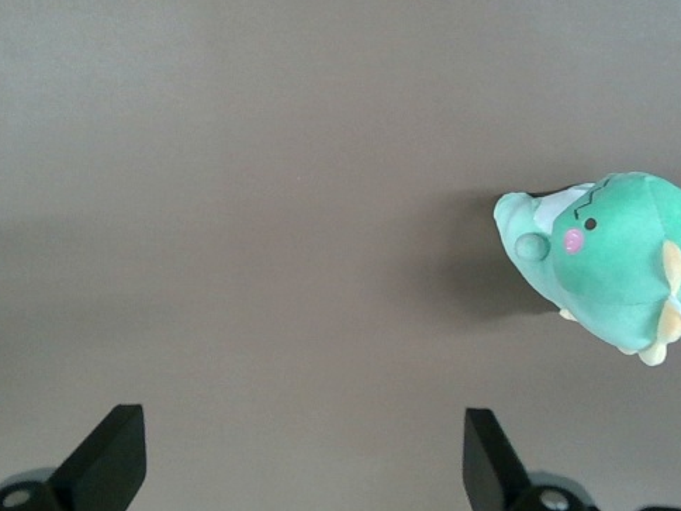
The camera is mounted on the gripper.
The axial distance from the jaws to the green plush toy is seven inches.
To point right at the green plush toy, I need to shift seven inches right and one inch up.
